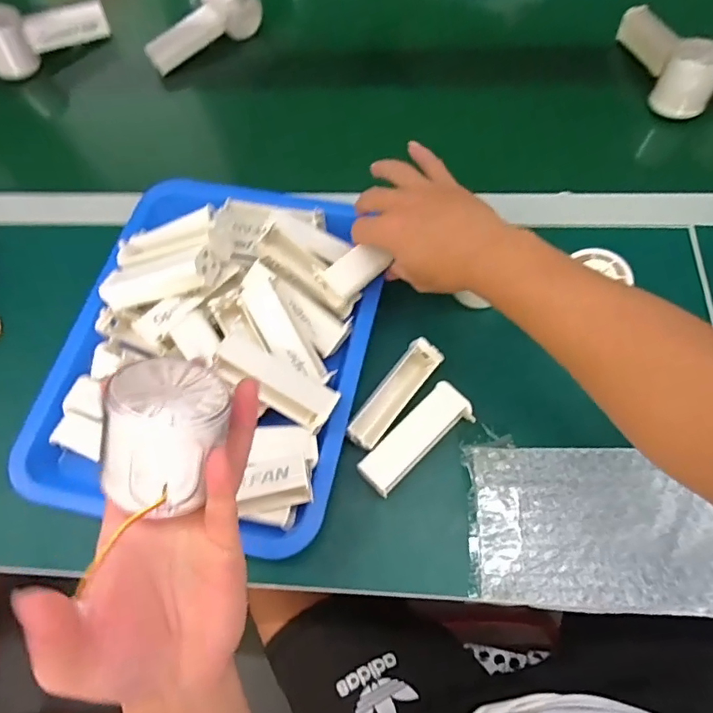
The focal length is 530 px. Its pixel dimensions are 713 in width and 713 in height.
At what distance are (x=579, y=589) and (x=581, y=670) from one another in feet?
0.867

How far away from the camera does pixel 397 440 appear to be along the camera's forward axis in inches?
17.01

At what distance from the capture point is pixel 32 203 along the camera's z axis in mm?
657

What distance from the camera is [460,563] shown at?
16.09 inches

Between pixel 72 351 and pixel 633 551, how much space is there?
0.499m

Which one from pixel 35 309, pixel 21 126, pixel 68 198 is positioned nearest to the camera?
pixel 35 309

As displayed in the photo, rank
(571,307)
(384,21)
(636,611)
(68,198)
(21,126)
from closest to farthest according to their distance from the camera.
(571,307), (636,611), (68,198), (21,126), (384,21)

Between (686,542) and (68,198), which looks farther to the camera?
(68,198)

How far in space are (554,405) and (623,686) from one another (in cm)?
31.5

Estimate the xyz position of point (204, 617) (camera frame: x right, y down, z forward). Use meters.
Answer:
(-0.079, 0.136, 0.269)

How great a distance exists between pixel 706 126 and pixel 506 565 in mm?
554

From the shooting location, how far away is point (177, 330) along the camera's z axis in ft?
1.436

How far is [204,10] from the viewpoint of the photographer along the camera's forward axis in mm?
664

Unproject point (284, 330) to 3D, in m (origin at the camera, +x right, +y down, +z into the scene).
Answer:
(-0.061, -0.021, 0.446)

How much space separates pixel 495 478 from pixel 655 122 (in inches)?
19.40

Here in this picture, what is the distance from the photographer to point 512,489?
0.422m

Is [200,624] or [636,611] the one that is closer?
[200,624]

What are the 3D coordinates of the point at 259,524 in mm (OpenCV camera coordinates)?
(-73, 127, 392)

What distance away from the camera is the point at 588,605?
381mm

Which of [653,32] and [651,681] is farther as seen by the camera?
[653,32]

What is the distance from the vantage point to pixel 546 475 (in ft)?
1.399

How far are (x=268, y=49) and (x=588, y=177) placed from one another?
1.819ft

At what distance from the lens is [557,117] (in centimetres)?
76.0
